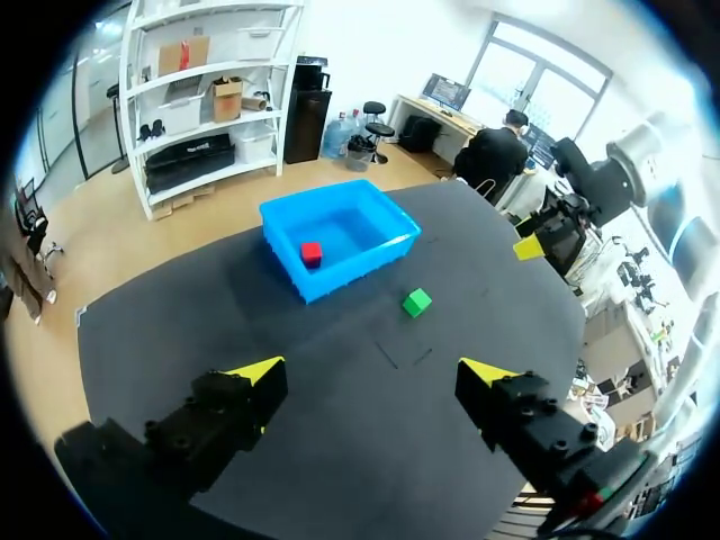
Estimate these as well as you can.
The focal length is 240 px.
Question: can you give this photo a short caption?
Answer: a robot workspace with small colored cubes and a plastic bin on a dark table.

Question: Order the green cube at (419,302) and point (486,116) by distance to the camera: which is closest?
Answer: The green cube at (419,302).

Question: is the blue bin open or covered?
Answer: open, no lid

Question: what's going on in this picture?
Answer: a robot's grippers with yellow tips are over a dark table that has a blue bin, a red cube and a green cube on it, with shelves and a person at a desk in the background.

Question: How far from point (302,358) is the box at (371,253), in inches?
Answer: About 6.8 in.

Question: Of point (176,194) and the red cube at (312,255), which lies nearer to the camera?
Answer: The red cube at (312,255).

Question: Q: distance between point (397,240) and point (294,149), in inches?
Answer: About 71.3 in.

